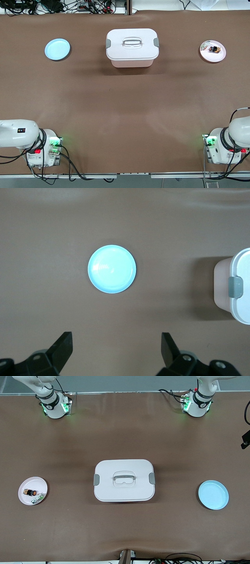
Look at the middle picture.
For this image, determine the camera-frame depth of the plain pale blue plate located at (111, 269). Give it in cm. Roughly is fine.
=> 60 cm
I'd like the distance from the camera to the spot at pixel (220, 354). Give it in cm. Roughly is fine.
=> 62 cm
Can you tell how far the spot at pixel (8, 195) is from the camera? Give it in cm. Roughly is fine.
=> 58 cm
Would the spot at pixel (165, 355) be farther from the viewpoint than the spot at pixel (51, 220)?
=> No
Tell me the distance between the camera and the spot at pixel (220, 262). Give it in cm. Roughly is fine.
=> 57 cm
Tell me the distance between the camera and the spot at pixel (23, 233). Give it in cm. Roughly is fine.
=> 59 cm
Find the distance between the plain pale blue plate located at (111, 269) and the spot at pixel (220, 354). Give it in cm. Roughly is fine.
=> 57 cm
